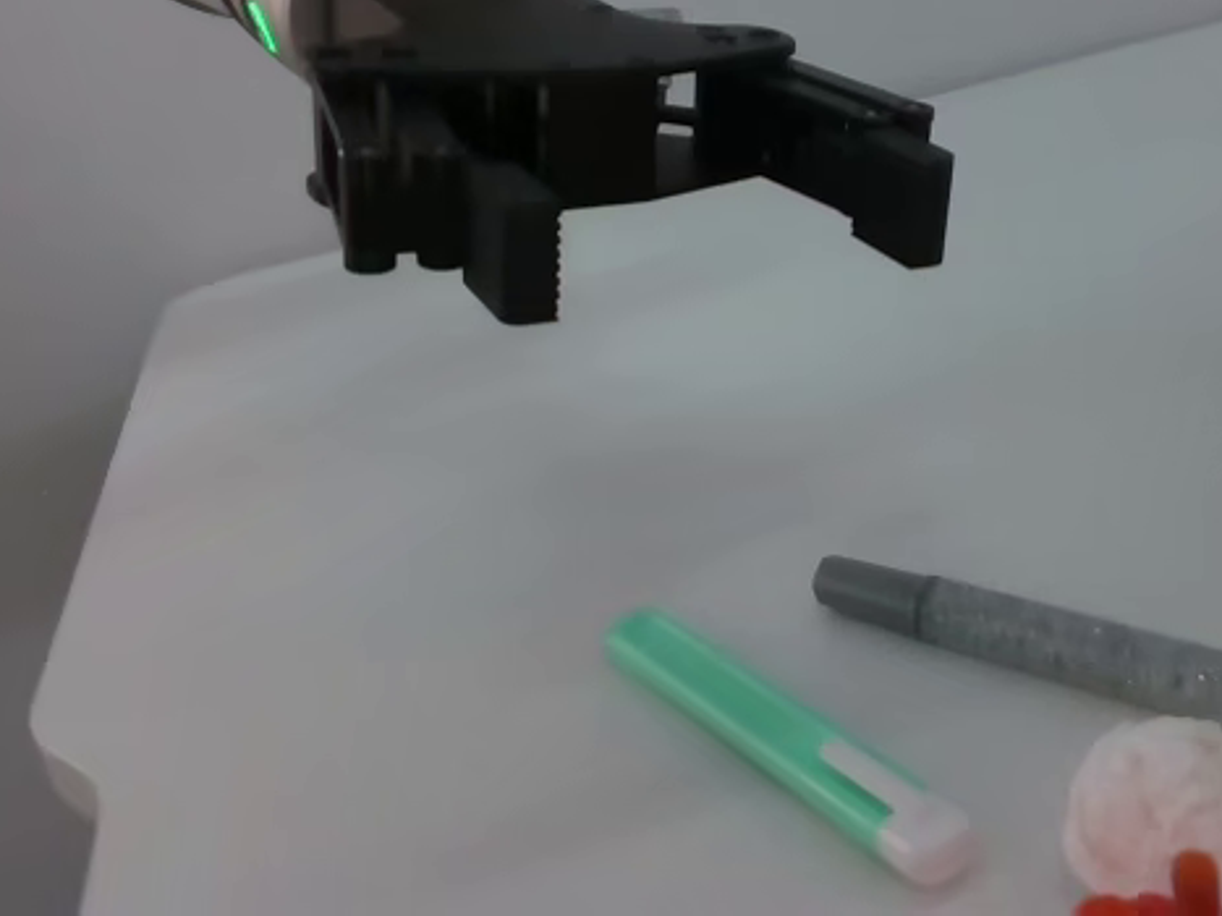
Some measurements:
Do you know how wide the green art knife is, in mm? Don't use digits. fifteen millimetres
When you look at this picture and think about how far things are from the camera, which would you say is nearer, the white paper ball or the grey glue stick? the white paper ball
How far away from the viewer does the green art knife sit, in mm? Don't use digits. three hundred eighteen millimetres
